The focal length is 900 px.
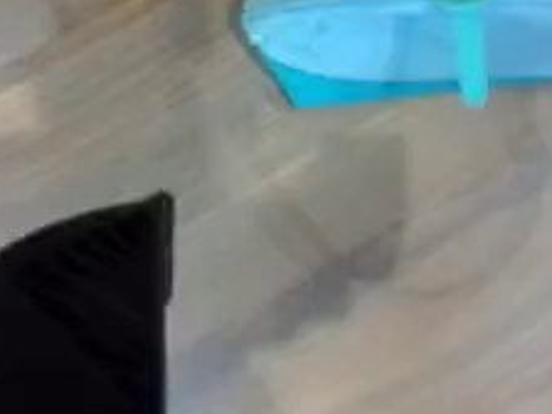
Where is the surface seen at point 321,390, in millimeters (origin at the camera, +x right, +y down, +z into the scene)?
(19, 79, 396)

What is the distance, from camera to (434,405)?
41.4 cm

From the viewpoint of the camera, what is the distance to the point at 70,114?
1.143 ft

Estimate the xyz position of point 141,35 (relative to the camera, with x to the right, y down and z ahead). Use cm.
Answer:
(-5.4, -6.9, 35.3)

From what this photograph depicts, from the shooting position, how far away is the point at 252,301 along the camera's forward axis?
1.251 ft

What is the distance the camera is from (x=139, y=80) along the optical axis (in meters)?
0.355

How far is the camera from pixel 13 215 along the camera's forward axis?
346 mm

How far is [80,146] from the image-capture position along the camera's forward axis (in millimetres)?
351

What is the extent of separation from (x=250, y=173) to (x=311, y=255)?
45 millimetres

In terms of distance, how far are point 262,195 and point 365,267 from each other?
57 mm

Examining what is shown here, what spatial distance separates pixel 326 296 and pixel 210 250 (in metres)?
0.056

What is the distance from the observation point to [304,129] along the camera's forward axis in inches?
14.93

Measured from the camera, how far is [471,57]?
292 millimetres

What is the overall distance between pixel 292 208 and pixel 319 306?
45 millimetres

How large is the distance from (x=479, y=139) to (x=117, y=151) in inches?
6.28

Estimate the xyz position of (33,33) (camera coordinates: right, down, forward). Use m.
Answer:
(-0.095, -0.068, 0.340)

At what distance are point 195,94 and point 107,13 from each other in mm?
48

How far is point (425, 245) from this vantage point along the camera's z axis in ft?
1.321
